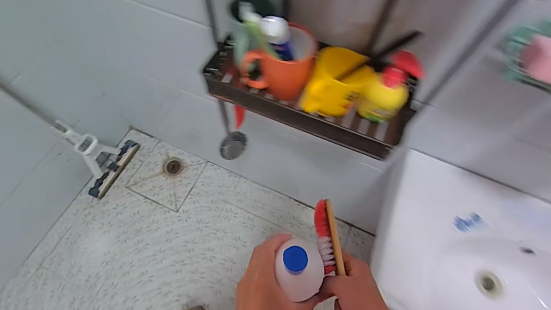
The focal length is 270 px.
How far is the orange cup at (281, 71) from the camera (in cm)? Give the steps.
Opposite edges: (305, 28), (273, 97)
Actual size ≈ 12.3 cm
Apparent size = √((305 − 273)² + (97 − 28)²) = 76 px
Distance from the camera = focal length × actual size ÷ apparent size = 270 × 12.3 ÷ 76 = 43.7 cm
